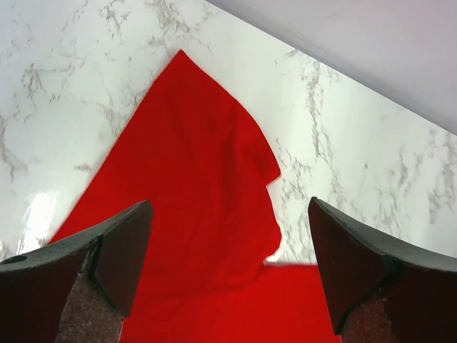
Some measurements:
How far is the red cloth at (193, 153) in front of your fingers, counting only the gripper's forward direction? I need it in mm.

I'd say 90mm.

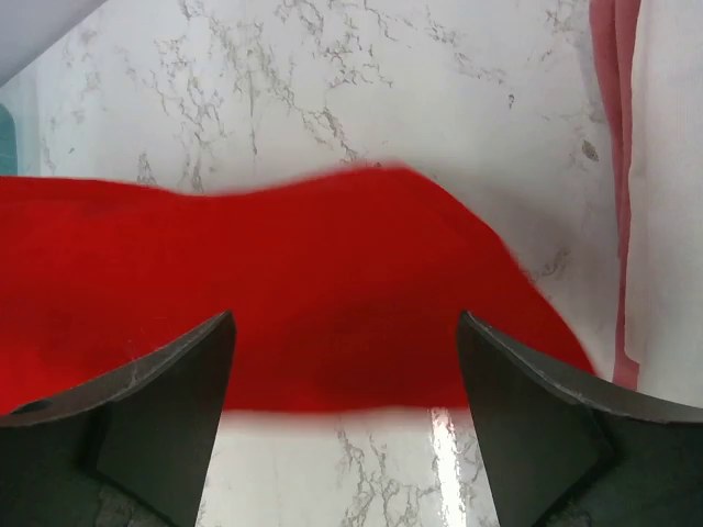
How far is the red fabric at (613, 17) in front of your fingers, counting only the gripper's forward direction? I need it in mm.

I'd say 116mm.

